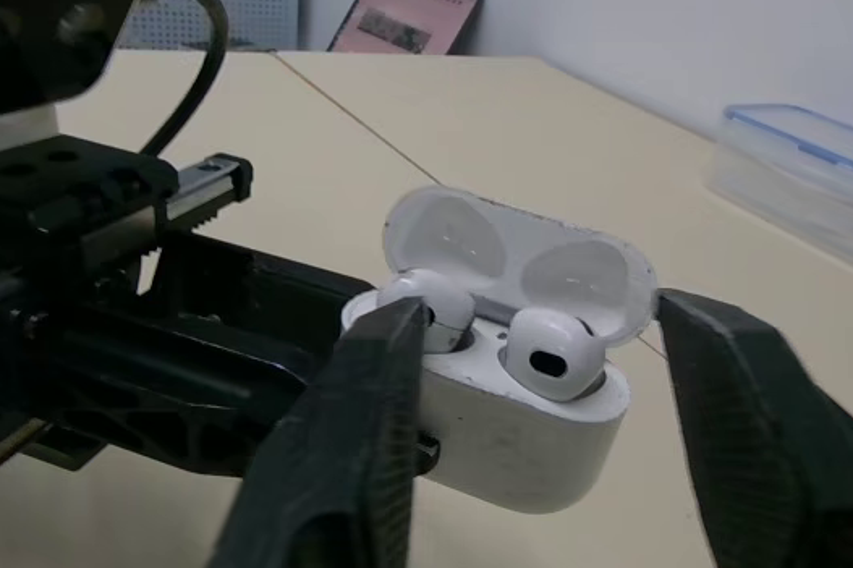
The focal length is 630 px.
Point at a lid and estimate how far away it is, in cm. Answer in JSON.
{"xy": [518, 258], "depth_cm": 11.1}
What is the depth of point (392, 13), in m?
1.162
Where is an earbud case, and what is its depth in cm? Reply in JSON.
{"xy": [526, 452], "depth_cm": 10.3}
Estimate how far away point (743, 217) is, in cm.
57.1
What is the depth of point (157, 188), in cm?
13.3
